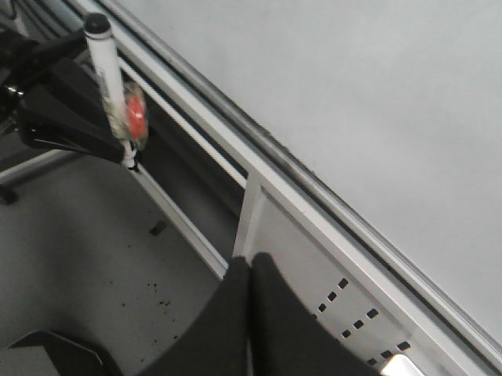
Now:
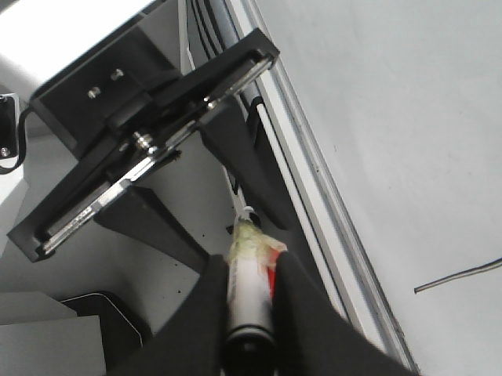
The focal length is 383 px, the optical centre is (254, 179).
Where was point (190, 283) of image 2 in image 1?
[132, 292]
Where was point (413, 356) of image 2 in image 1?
[278, 142]
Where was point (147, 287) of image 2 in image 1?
[88, 312]
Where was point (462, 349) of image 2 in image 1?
[291, 96]
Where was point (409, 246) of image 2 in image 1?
[239, 54]
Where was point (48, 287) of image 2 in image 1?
out of view
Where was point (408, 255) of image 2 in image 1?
[242, 62]
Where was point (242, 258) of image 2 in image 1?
moved
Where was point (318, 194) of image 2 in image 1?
[184, 87]
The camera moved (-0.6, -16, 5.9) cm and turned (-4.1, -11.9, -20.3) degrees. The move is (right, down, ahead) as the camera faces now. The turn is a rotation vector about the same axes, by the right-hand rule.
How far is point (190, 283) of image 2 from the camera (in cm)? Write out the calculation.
In image 1: (132, 292)
Lens distortion: small
Without the rotation = (132, 292) rotated by (4.1, 11.9, 20.3) degrees = (190, 226)
Shift in y = 226 − 283 = -57 px
Pixels from centre = 226 − 179 = 47 px
Depth = (focal length × move down − pixels from centre × move ahead) ÷ shift = (383 × (-16) − 47 × 5.9) ÷ (-57) = (-6128 − 277.3) ÷ (-57) = -6405.3 ÷ (-57) = 112.4 cm
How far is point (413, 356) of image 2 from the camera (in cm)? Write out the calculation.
In image 1: (278, 142)
Lens distortion: small
Without the rotation = (278, 142) rotated by (4.1, 11.9, 20.3) degrees = (376, 138)
Shift in y = 138 − 356 = -218 px
Pixels from centre = 138 − 179 = -41 px
Depth = (focal length × move down − pixels from centre × move ahead) ÷ shift = (383 × (-16) − (-41) × 5.9) ÷ (-218) = (-6128 − (-241.9)) ÷ (-218) = -5886.1 ÷ (-218) = 27.0 cm
